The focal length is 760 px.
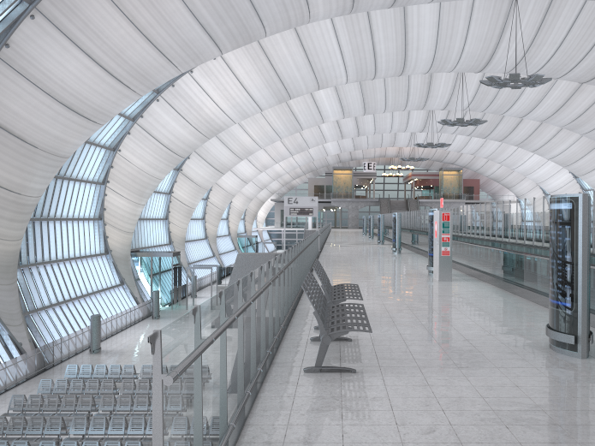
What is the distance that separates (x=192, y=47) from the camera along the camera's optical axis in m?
31.9

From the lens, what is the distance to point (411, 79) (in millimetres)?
63270

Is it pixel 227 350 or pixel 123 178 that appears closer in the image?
pixel 227 350

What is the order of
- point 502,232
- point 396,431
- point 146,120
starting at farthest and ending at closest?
point 146,120 → point 502,232 → point 396,431

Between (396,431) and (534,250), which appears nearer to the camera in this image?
(396,431)

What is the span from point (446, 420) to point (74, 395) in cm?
2120

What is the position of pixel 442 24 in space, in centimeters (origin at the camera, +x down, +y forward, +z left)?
(-1187, 4481, -865)

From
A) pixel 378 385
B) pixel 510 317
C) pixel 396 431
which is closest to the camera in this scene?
pixel 396 431

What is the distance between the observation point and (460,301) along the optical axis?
14393 mm

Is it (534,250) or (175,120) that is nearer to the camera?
(534,250)

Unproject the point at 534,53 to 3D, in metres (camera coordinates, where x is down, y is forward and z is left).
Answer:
(-10.84, 47.51, -15.15)

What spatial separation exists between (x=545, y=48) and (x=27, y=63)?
31.7 m

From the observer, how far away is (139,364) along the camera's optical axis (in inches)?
1361

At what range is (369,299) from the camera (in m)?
14.9

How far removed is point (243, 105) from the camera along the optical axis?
1947 inches

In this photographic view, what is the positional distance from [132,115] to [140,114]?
2.12ft

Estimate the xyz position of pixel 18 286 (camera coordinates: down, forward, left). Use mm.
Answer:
(2879, 35586, 12644)

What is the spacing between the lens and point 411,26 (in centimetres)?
4494

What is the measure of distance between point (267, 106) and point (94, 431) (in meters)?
32.9

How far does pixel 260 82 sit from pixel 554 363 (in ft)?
135

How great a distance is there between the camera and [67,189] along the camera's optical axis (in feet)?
138

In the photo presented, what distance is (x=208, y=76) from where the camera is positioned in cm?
4578

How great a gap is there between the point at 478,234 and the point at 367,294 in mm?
13961
